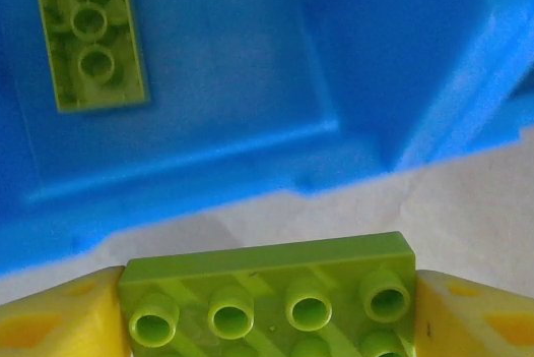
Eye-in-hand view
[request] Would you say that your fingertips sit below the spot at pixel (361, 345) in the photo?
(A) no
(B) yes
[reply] A
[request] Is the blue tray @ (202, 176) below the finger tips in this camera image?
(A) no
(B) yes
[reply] A
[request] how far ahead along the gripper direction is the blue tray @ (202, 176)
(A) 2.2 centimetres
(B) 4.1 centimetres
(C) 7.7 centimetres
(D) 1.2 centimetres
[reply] B
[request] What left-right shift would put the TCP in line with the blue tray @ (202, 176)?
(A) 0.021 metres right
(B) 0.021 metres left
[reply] B
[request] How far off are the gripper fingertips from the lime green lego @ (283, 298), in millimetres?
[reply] 8 millimetres
